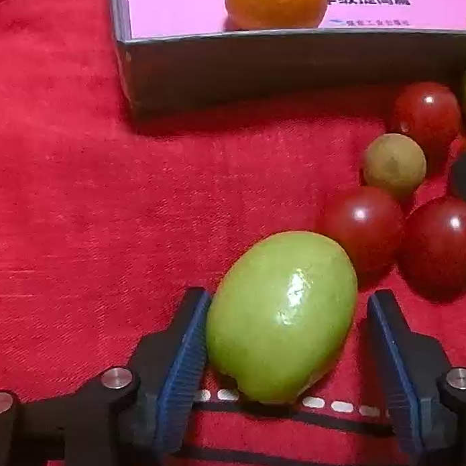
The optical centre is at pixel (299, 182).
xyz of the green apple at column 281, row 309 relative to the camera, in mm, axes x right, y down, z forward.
(-3, 29, 100)
